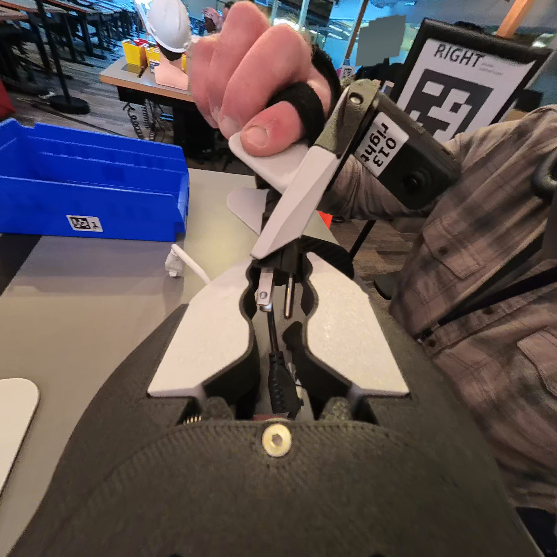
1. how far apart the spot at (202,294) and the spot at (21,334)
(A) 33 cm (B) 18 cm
(A) 33 cm
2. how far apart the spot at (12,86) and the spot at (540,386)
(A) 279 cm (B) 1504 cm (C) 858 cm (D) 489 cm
(D) 489 cm
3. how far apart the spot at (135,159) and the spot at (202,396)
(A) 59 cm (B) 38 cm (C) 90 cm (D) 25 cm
(A) 59 cm
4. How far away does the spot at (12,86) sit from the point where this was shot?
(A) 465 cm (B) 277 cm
(B) 277 cm
